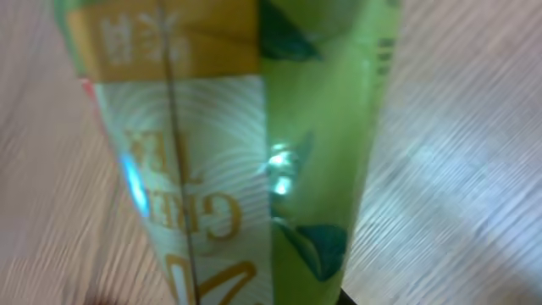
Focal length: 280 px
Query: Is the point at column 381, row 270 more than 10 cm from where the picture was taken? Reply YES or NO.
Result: YES
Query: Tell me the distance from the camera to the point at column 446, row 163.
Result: 21.3 cm
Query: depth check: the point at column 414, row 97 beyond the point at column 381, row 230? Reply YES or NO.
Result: NO
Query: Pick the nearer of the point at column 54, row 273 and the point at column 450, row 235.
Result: the point at column 450, row 235
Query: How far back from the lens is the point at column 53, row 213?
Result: 24.8 cm
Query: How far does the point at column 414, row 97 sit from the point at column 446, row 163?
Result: 6.2 cm
